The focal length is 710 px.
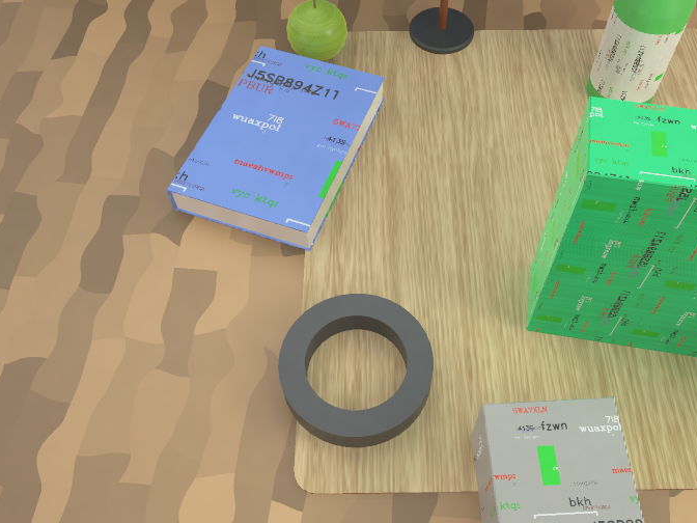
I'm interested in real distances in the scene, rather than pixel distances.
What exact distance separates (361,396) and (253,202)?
0.614 feet

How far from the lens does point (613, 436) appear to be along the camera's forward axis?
0.446 meters

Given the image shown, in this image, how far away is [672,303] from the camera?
48.5 centimetres

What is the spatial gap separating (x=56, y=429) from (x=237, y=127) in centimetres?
29.3

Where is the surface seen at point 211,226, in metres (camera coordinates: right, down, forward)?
(-0.120, -0.030, 0.628)

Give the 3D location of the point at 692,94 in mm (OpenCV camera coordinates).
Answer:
(339, -165, 689)

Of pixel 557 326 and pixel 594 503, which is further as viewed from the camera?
pixel 557 326

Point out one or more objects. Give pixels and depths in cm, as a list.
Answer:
- book (279, 147): 63.2 cm
- box (690, 230): 41.6 cm

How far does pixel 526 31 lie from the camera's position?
74.4cm

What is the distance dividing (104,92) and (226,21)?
15.3 cm

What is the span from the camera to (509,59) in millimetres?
723

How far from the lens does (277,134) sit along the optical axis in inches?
25.22

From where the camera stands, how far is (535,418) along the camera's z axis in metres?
0.454

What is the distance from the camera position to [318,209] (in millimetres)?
596

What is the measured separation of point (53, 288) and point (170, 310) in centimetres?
10.2

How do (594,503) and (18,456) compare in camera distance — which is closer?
(594,503)

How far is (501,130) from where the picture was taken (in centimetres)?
67.2
